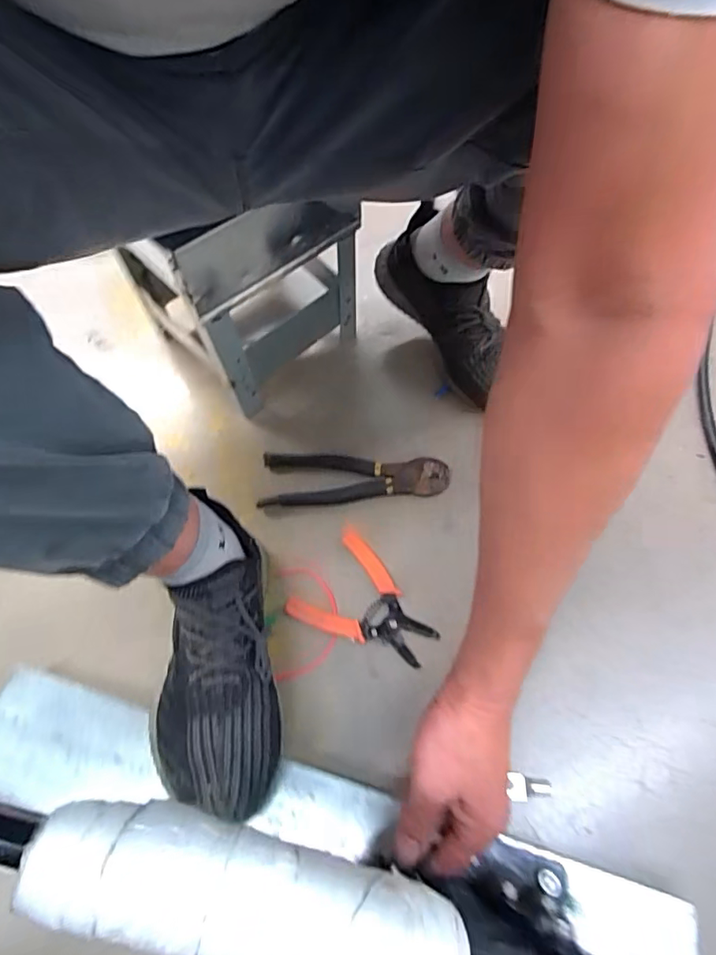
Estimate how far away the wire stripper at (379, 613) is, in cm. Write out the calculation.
Edge pixels: (284, 606), (440, 636)
Physical size parallel to the image plane: about 16.5 cm
Size in pixels = sqrt((440 - 284)^2 + (636 - 606)^2) = 159 px
Focal length: about 520 px
Distance = focal length * physical size / size in pixels = 520 * 16.5 / 159 = 54.0 cm
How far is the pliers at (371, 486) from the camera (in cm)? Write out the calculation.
Edge pixels: (265, 467), (449, 469)
Physical size parallel to the image plane: about 21.9 cm
Size in pixels = sqrt((449 - 265)^2 + (469 - 467)^2) = 184 px
Distance = focal length * physical size / size in pixels = 520 * 21.9 / 184 = 61.9 cm
